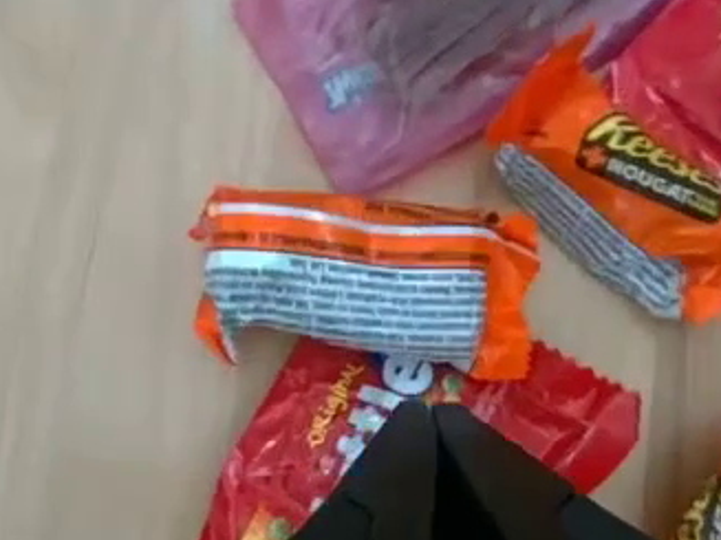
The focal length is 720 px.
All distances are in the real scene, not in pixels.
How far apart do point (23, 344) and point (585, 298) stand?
0.124 m

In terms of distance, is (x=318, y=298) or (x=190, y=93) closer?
(x=318, y=298)

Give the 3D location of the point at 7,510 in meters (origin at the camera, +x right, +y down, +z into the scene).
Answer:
(-0.072, 0.049, 0.143)

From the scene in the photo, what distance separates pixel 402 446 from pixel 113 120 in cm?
10.8

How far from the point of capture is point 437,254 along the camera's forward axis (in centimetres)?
14.0

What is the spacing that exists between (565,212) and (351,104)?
0.054 metres

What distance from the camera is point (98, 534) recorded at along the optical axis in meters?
0.144

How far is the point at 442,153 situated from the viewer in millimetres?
166

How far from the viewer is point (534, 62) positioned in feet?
0.557

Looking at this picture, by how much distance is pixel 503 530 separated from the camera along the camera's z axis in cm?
6.6

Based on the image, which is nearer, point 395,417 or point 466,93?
point 395,417

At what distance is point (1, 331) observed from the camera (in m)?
0.149

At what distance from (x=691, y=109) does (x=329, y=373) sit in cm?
10.3

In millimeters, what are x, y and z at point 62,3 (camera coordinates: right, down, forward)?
(-66, -59, 163)

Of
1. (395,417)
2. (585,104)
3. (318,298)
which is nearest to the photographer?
(395,417)

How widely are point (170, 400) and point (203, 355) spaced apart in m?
0.012

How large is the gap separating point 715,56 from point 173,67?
0.125 meters

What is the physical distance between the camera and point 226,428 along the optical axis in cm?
15.1

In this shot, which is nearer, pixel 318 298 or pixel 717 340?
pixel 318 298

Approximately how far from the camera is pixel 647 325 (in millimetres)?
165

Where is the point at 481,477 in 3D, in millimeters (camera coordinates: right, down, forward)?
(14, 23, 78)

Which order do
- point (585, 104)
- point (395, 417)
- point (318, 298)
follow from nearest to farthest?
point (395, 417)
point (318, 298)
point (585, 104)

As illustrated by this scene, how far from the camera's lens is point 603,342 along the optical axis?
0.163m
